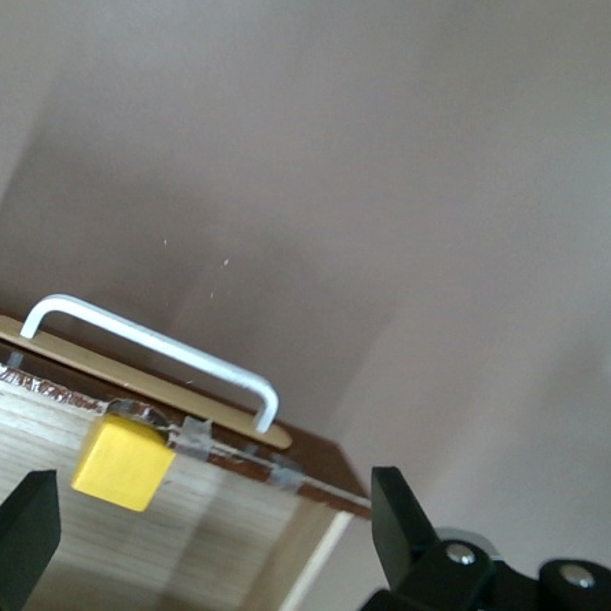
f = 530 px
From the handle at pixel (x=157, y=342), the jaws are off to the right as seen in the photo.
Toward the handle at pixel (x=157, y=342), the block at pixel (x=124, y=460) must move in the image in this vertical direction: up.
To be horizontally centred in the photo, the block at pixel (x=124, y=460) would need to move right.
